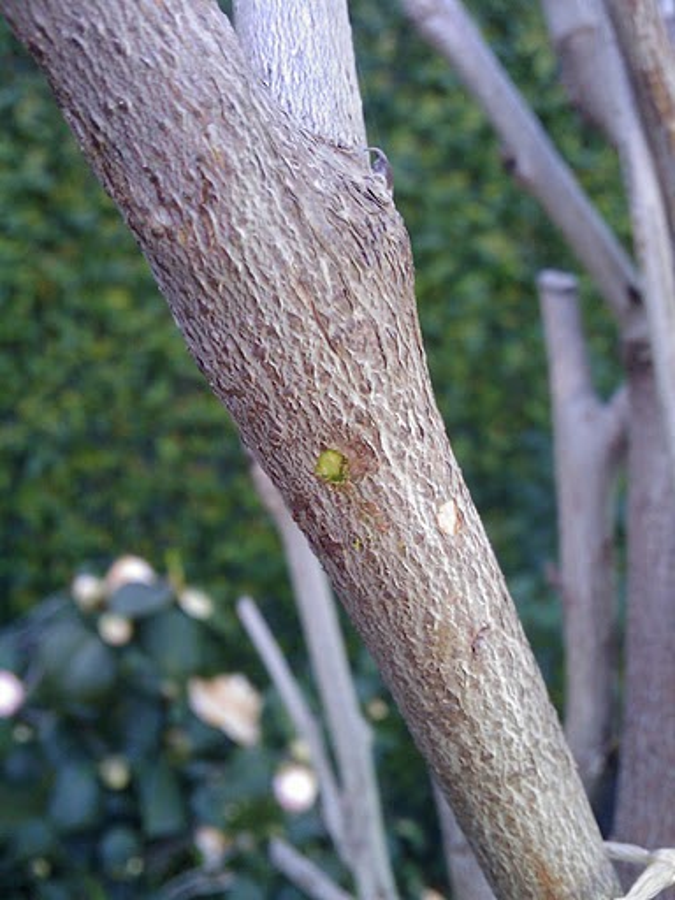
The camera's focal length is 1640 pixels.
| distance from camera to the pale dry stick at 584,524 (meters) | 0.961 |
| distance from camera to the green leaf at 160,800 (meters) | 1.245 |
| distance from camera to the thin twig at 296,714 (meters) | 0.956 |
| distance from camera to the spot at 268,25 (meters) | 0.666 |
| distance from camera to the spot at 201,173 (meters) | 0.615 |
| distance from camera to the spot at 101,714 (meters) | 1.268 |
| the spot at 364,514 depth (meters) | 0.651 |
